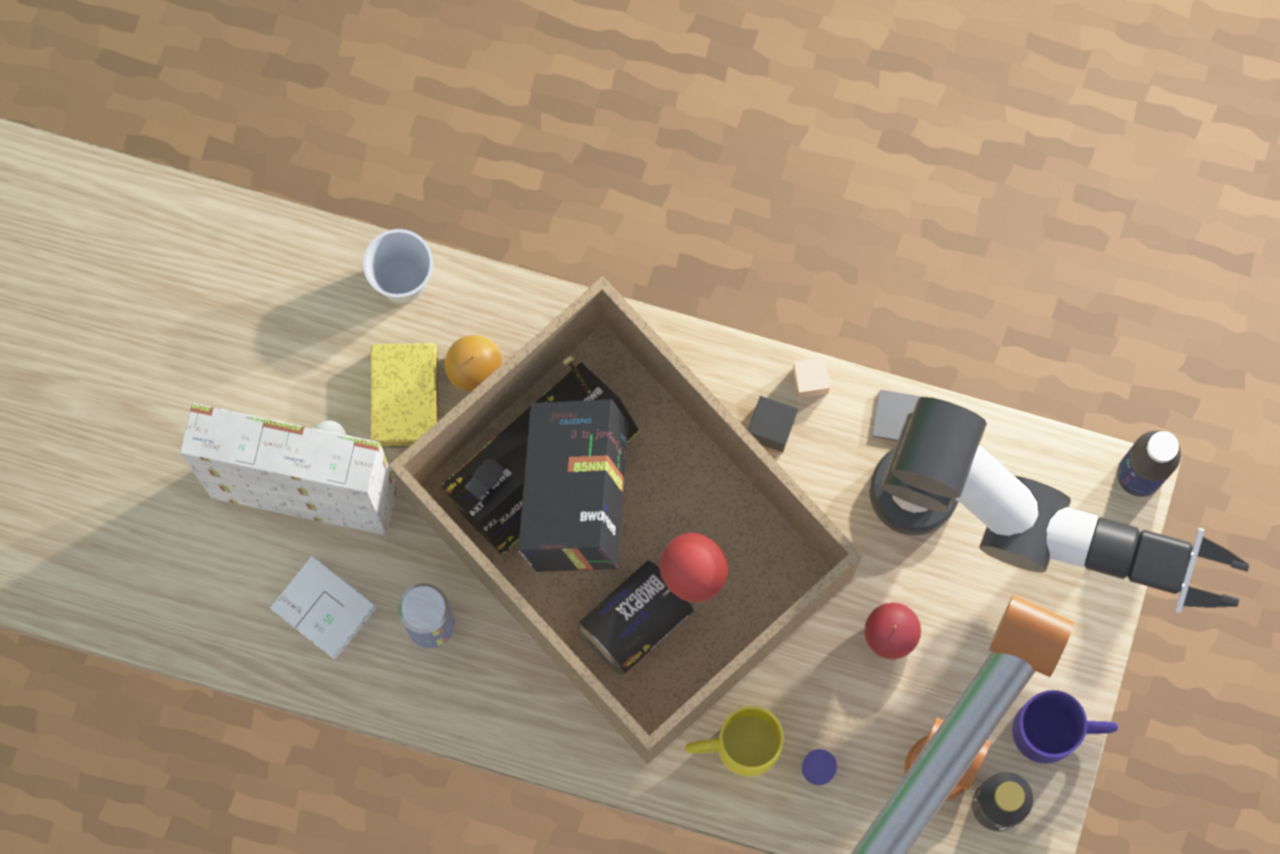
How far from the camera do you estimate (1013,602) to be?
3.096 meters

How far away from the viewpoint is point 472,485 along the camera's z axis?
12.128 feet

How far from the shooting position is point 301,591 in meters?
3.752

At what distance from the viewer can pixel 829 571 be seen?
3.784 metres

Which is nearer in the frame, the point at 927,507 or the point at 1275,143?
the point at 927,507

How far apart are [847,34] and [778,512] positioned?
120.7cm

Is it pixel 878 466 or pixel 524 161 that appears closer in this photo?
pixel 878 466

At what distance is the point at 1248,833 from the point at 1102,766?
210mm

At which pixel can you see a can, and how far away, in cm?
[633,618], 369.9 cm

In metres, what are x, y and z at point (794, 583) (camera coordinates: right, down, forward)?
(0.167, 0.169, 3.782)

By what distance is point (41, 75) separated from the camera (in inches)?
188.98

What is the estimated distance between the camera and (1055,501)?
3.636 m

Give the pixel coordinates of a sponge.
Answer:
[402, 392]

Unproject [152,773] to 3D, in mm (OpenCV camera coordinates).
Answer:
(-644, 458, 4624)

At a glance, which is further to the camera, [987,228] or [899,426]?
[987,228]

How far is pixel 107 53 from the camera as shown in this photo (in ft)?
15.768

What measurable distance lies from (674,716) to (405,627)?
0.994 feet

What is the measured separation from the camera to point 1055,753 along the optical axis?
3.748 metres

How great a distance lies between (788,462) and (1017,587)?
0.282 m
